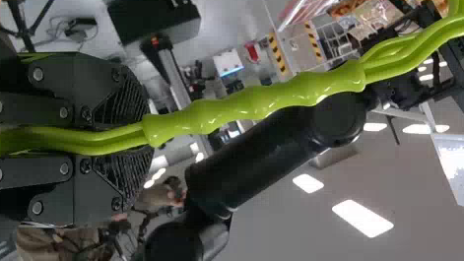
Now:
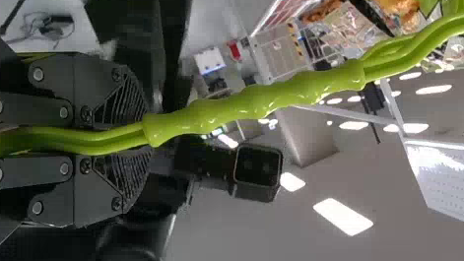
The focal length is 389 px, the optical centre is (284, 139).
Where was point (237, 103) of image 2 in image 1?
moved
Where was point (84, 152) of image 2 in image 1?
on the gripper
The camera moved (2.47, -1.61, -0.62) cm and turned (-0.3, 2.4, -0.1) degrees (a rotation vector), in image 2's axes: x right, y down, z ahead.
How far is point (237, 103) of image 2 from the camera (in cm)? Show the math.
Same point in image 1: it moved, so can't triangulate
Estimated depth ≈ 14.5 cm
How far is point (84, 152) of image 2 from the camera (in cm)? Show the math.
Same point in image 1: it moves with the camera, so can't triangulate
Estimated depth ≈ 14.1 cm
